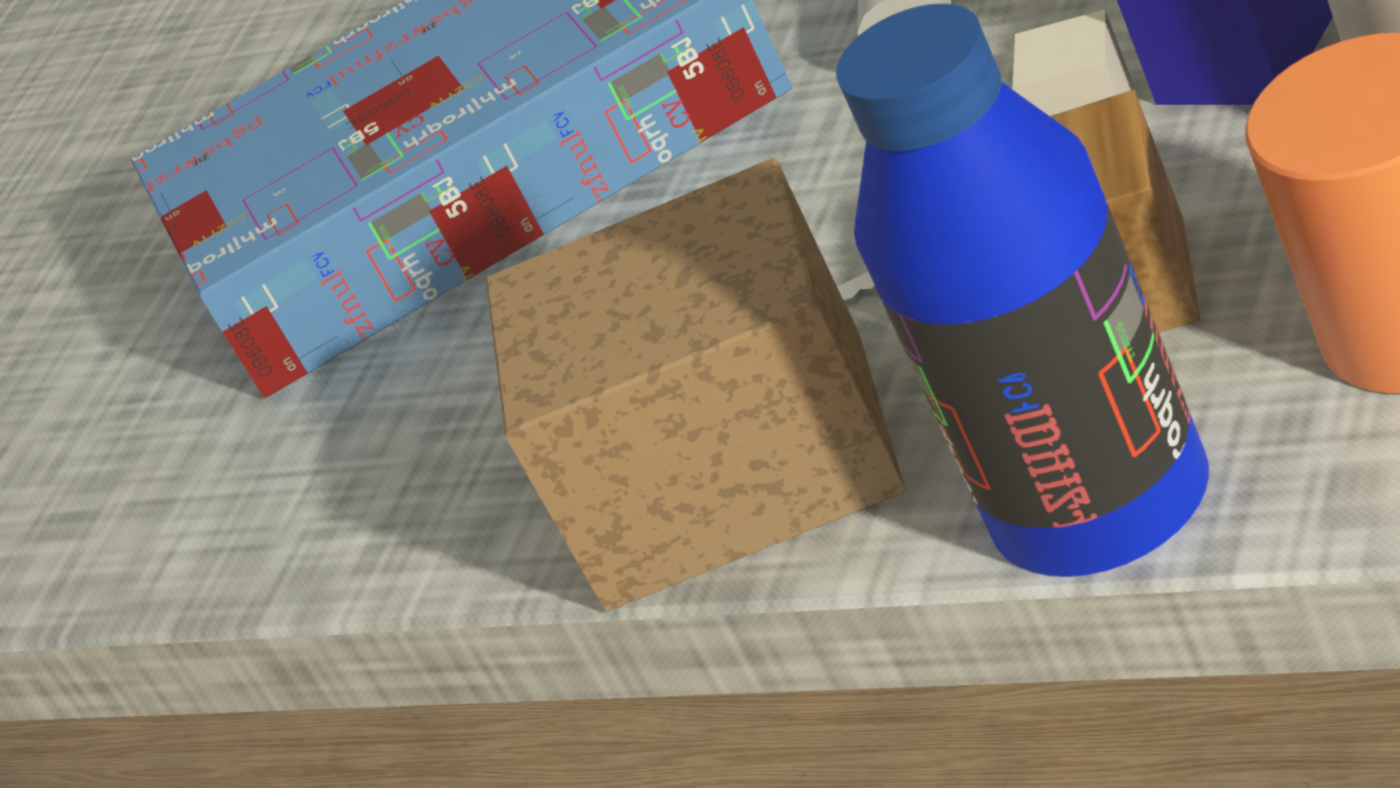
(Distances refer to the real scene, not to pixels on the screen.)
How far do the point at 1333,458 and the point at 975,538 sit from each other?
0.262 ft

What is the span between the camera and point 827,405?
2.271 feet

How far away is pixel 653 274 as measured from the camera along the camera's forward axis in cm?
70.9

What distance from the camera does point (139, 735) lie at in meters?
2.040

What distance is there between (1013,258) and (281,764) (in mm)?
1408

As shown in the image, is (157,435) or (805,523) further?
(157,435)

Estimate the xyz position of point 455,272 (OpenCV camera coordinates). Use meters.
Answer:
(-0.066, -0.033, 0.845)

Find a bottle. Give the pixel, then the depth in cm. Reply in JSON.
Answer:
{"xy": [1016, 302], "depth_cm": 62.1}

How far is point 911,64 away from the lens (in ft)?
1.998

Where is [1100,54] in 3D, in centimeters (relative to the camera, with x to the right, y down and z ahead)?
(9.8, -8.3, 76.8)

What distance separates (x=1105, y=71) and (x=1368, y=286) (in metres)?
0.134

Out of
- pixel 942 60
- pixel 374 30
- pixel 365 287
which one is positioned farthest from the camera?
pixel 374 30

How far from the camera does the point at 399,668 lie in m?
0.758

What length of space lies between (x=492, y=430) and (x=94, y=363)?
15.8 cm

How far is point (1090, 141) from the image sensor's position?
28.08 inches

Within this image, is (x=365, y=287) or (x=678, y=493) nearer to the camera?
(x=678, y=493)

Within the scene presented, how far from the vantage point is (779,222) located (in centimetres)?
70.5

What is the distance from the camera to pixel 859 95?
23.94 inches
